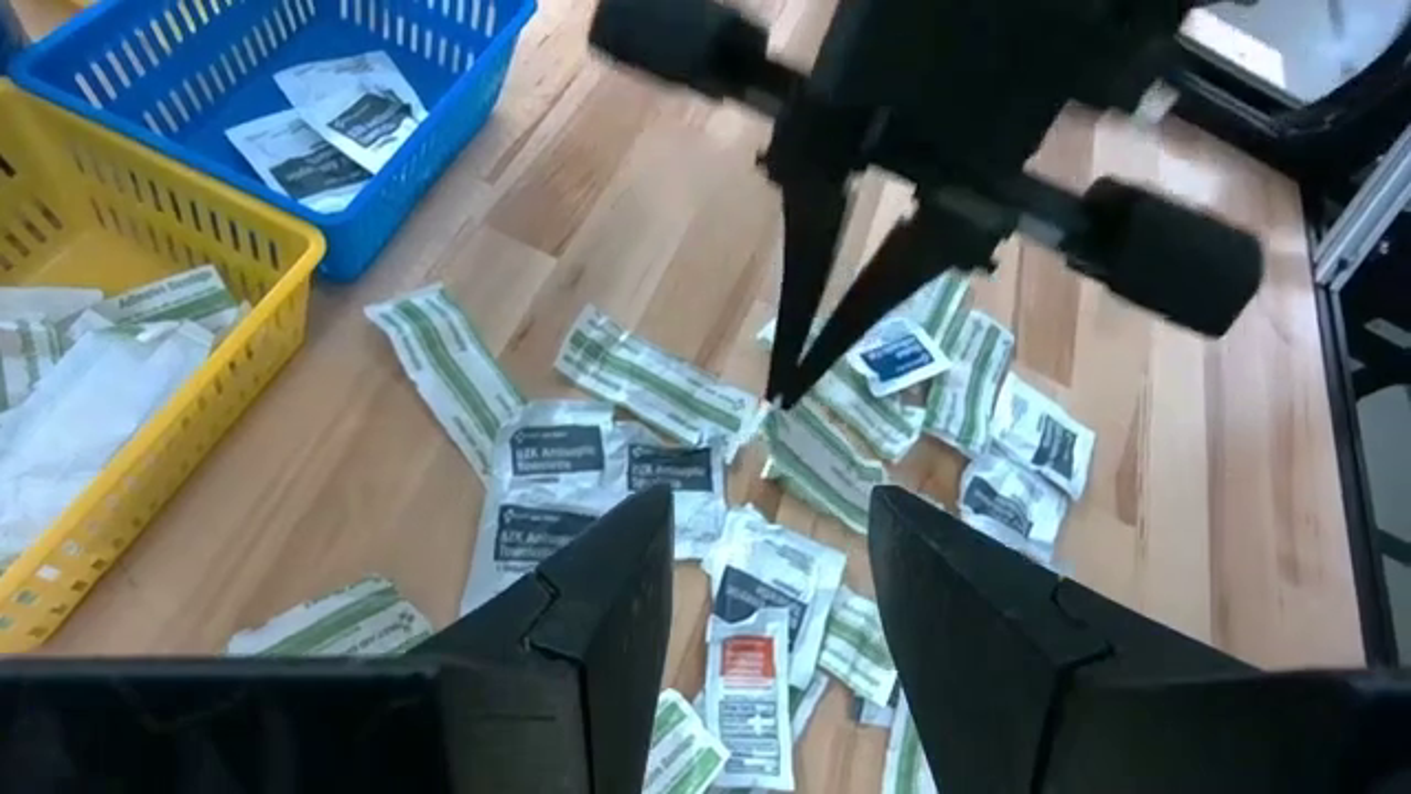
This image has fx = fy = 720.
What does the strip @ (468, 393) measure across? 0.031 meters
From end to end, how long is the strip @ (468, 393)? 0.068 meters
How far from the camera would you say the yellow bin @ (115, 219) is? 0.253 meters
